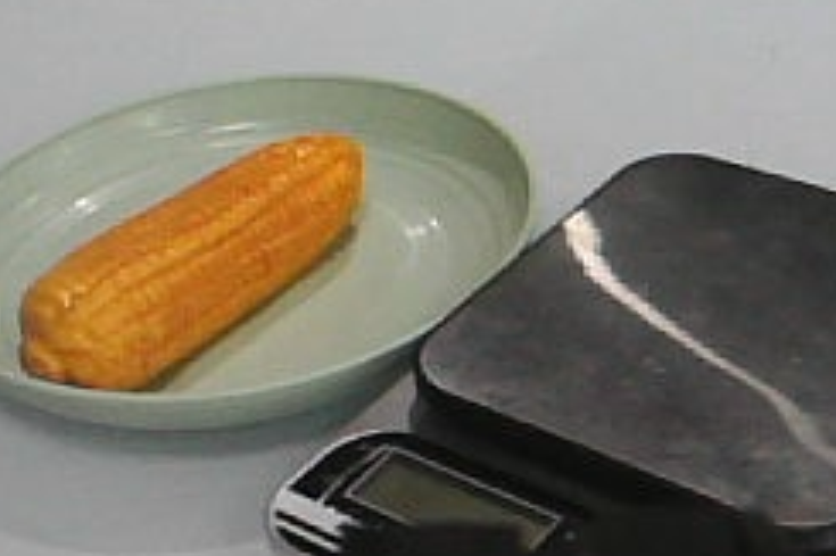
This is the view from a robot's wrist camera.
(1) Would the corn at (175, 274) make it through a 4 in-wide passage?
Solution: Yep
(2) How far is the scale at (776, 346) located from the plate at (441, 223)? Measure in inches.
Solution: Best guess: 6.3 in.
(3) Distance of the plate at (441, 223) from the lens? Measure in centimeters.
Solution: Maybe 57.3 cm.
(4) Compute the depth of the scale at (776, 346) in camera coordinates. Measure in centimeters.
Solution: It's about 44.8 cm away.
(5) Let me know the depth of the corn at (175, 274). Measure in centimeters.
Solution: I'd estimate 50.1 cm.
